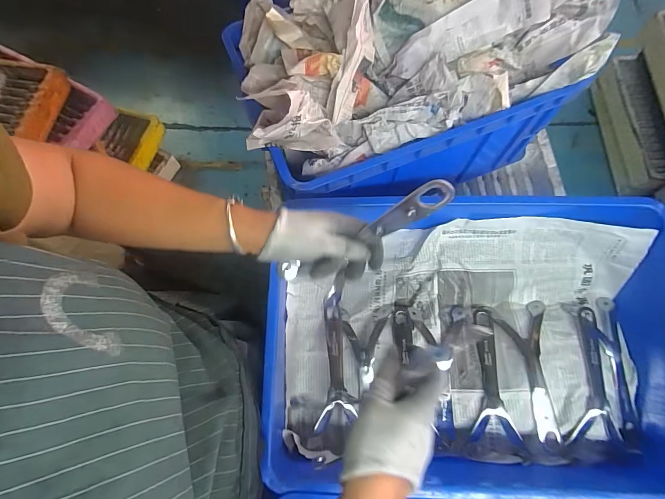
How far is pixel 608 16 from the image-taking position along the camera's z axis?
53.4 centimetres

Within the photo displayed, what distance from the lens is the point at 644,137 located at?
1219 millimetres

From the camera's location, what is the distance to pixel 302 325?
52.4 centimetres

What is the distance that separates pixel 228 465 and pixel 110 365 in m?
0.15

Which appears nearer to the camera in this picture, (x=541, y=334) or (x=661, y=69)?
(x=541, y=334)

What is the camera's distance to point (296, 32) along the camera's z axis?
50.8 centimetres

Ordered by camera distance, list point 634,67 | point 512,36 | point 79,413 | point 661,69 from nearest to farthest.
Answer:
point 79,413
point 512,36
point 661,69
point 634,67

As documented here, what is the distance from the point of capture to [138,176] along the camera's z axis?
0.34 m

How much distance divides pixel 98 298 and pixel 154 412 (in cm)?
8.1

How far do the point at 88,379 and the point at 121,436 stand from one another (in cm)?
3.6

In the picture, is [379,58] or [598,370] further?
[379,58]

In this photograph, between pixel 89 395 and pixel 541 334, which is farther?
pixel 541 334

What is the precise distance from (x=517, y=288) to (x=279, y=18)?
52.0 cm

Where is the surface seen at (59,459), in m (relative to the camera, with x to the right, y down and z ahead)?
(-0.132, 0.102, 0.169)

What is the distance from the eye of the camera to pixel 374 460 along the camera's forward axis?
0.26 m

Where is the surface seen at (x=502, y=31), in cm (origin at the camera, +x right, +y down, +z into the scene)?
(25.2, -32.5, 51.6)

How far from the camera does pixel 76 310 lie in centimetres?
20.5

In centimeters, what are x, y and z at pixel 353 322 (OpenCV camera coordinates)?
(3.2, 11.1, 53.3)

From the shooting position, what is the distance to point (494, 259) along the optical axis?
20.60 inches

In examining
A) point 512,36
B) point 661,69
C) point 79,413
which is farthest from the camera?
point 661,69

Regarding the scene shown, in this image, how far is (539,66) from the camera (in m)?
0.57

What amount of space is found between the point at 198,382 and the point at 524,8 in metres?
0.62

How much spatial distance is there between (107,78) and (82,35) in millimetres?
345
